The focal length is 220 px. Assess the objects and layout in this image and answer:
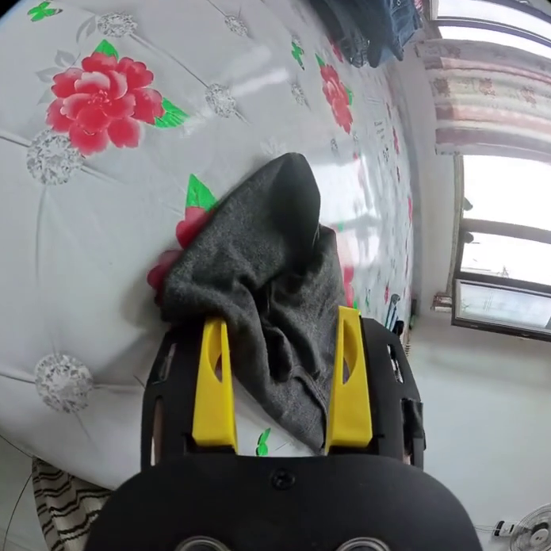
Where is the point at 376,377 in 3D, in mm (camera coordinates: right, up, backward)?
(39, -38, -73)

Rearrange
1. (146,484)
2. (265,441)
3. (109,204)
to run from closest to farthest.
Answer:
(146,484)
(109,204)
(265,441)

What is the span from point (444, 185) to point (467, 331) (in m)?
1.442

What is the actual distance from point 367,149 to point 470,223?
1840mm

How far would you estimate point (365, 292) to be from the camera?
482 mm

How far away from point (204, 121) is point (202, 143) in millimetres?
20

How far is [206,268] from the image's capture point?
0.149 metres

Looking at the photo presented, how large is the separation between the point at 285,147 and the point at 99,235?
0.200m

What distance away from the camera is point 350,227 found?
1.254 ft

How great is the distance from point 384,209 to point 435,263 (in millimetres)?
1539

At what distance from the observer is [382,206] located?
0.606 meters

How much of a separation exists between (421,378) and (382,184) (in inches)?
71.76

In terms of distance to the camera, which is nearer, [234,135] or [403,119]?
[234,135]

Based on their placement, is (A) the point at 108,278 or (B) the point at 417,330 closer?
(A) the point at 108,278

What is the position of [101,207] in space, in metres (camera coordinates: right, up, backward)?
(-0.093, 0.039, -0.097)

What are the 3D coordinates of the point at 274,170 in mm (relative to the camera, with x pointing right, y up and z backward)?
(-1, 98, -198)

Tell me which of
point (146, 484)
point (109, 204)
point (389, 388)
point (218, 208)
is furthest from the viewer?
point (218, 208)

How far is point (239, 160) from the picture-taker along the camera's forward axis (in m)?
0.177

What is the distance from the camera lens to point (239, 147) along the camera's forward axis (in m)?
0.175

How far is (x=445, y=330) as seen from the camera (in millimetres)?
1819

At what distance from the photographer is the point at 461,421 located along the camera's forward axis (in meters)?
1.114

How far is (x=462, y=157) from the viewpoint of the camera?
126.2 centimetres

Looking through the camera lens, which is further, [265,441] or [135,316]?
[265,441]
